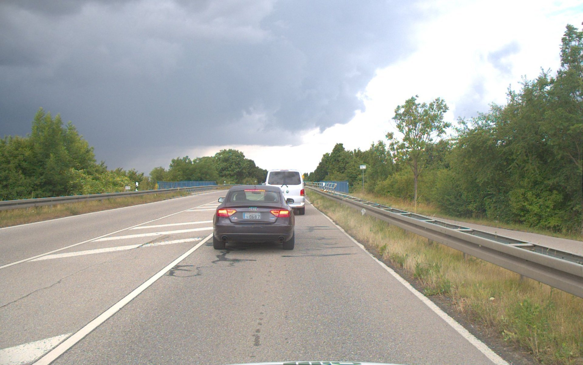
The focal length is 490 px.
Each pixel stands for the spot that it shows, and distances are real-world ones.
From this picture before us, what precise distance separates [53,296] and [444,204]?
18621 mm

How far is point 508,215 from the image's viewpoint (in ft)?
60.3

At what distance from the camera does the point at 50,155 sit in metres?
27.8

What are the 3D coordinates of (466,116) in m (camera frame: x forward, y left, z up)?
(18.55, -6.43, 2.26)

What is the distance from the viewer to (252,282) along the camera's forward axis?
7.40 meters

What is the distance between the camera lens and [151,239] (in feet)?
42.4

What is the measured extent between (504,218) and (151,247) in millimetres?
13115

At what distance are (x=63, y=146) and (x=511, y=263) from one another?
26789mm

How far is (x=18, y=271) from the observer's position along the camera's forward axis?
8.14 metres

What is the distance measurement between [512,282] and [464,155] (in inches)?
548

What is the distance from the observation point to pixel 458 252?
8.54 metres

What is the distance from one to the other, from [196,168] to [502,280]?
238ft

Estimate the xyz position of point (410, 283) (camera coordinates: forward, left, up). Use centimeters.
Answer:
(744, -173, -150)

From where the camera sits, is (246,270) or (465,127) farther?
(465,127)

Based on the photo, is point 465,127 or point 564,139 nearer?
point 564,139

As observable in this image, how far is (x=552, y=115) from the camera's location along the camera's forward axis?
13.6 m

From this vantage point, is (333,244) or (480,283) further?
(333,244)

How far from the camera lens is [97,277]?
773 cm

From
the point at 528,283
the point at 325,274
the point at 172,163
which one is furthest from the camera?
the point at 172,163

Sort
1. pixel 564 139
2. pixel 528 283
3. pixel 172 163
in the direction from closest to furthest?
pixel 528 283, pixel 564 139, pixel 172 163

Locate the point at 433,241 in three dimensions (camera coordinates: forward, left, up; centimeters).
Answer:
(1011, -284, -121)

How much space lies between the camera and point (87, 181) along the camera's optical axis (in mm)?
28922

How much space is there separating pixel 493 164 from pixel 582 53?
18.0 feet
